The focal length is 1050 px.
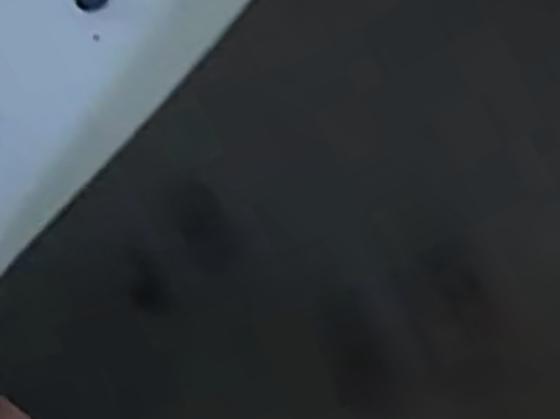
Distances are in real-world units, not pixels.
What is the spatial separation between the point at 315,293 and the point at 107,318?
0.081m

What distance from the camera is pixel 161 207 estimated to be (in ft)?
1.346

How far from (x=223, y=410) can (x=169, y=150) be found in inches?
4.59

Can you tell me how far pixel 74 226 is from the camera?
1.332 ft

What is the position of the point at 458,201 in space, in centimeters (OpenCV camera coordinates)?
(6.8, -0.3, 39.9)

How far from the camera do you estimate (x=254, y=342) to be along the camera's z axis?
0.425 m

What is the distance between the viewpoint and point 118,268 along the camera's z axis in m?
0.404

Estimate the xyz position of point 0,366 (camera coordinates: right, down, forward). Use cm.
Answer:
(-10.9, 6.2, 41.2)

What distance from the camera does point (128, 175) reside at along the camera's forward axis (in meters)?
0.413

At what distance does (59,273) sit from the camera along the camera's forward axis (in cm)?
40.0

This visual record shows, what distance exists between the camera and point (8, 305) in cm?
39.6

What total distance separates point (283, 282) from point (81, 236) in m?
0.080

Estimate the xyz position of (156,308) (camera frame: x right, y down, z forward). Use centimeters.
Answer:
(-4.8, 3.8, 40.6)

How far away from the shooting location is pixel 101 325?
1.340 feet

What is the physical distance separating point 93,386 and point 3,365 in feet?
0.124

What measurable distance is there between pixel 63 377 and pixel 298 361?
9.5 centimetres

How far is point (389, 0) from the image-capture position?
16.33 inches
